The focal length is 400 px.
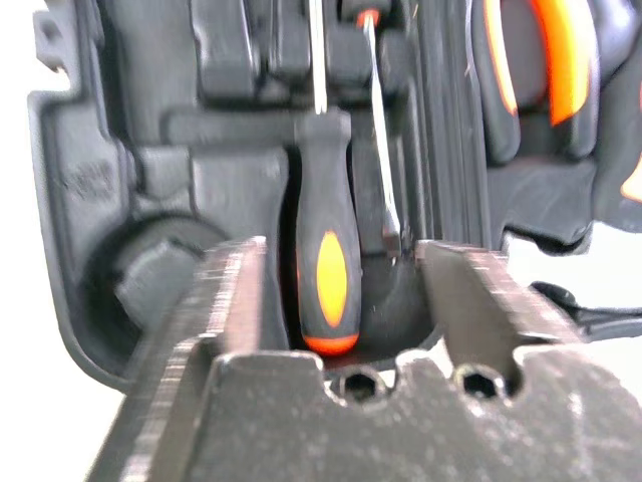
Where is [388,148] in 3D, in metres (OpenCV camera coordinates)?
(0.029, -0.037, 0.158)

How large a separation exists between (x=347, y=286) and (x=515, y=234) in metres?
0.07

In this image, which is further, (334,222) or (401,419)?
(334,222)

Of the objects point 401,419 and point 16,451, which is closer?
point 401,419

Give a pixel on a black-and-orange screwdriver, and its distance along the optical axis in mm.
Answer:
(326,252), 139 mm

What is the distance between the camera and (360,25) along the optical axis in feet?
0.50

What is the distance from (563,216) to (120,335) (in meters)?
0.17

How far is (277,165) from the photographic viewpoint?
14.3cm

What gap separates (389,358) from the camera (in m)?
0.14

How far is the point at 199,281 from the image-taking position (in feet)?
0.26

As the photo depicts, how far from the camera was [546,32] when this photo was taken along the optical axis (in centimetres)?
16.4

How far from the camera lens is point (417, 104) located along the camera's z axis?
0.506ft

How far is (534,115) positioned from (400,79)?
62mm

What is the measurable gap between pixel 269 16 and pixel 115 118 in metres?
0.07

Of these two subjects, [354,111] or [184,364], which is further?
[354,111]

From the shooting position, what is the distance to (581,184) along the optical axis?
0.526 ft

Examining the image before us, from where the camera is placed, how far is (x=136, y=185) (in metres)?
0.14

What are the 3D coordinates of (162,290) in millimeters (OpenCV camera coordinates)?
(-55, 18, 140)
